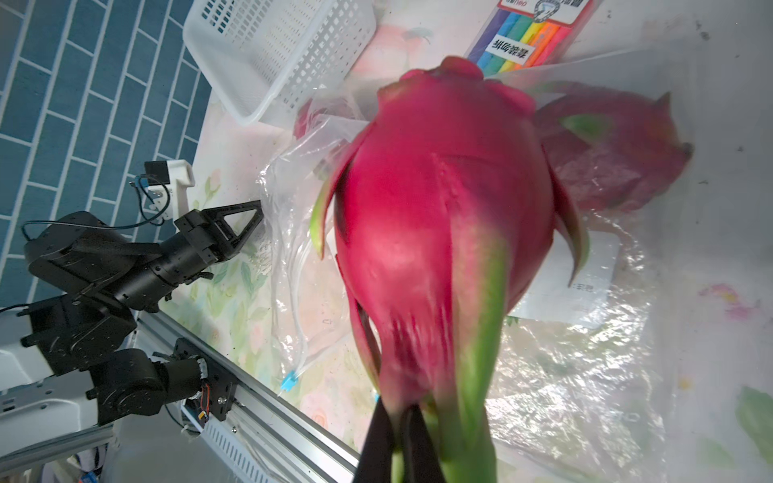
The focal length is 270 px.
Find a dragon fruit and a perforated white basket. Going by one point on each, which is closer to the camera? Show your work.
Dragon fruit: pixel (618, 156), depth ≈ 18.4 cm
Perforated white basket: pixel (269, 49), depth ≈ 55.5 cm
Depths: 18.4 < 55.5
Closer to the camera: dragon fruit
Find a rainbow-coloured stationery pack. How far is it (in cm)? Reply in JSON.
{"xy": [530, 31], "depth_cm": 29.7}
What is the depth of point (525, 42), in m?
0.298
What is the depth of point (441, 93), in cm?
8.7
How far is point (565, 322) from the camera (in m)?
0.231
